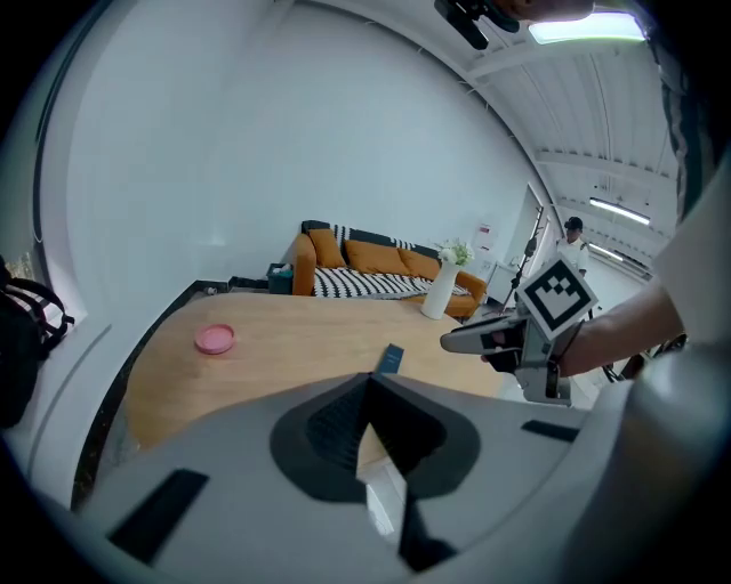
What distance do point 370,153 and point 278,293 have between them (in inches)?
51.24

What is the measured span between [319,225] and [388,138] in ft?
3.128

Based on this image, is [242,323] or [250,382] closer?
[250,382]

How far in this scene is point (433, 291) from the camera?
0.640m

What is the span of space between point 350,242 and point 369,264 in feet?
0.908

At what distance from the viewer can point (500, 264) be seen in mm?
2397

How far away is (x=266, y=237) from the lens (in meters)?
1.189

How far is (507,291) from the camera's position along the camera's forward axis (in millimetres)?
2311

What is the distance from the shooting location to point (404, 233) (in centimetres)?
162.1

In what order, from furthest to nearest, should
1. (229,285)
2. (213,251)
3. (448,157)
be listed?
(448,157) > (229,285) > (213,251)

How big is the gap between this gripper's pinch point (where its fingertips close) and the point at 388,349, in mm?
303

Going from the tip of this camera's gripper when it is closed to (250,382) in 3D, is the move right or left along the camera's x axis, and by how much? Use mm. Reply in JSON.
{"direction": "left", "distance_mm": 207}

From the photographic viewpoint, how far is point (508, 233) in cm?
227.9

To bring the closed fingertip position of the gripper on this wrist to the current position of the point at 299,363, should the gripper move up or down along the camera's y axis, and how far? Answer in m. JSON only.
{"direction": "down", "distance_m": 0.090}

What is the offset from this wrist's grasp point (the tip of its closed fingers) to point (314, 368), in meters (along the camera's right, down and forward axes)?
(-0.108, 0.100, 0.210)

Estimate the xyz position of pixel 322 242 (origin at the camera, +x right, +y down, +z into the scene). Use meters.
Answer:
(-0.295, -0.350, 1.152)

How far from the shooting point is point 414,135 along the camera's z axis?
3.893 feet

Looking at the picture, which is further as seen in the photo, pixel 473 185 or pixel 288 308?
pixel 473 185

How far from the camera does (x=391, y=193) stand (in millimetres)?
1391

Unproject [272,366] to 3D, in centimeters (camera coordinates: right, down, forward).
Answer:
(-17.8, 14.4, 29.4)

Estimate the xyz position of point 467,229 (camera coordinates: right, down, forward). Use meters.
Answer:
(1.282, -0.785, 1.894)

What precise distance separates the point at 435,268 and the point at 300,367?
1600mm

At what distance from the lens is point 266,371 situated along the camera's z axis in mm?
279

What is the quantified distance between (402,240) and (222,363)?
1668 millimetres

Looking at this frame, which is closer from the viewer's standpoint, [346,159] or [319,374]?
[319,374]

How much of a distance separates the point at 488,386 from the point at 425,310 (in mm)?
358

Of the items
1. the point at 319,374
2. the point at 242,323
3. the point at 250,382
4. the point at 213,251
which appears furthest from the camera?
the point at 213,251
